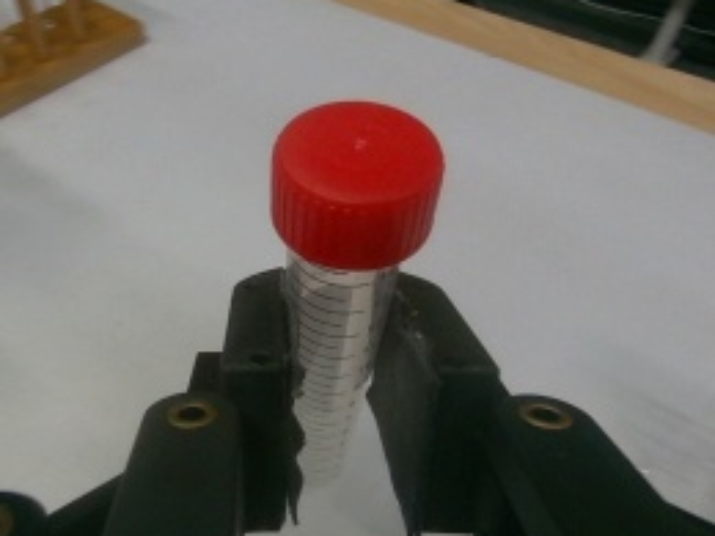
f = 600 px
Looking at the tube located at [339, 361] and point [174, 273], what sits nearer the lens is the tube located at [339, 361].
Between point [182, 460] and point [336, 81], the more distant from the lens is point [336, 81].
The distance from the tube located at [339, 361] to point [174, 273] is 199 millimeters.
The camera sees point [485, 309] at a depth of 273 millimeters.
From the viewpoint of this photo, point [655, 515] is 58 millimeters away.
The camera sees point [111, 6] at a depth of 405 millimeters.
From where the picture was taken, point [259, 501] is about 78 millimeters away.
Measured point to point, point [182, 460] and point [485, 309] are 225 millimeters apart.
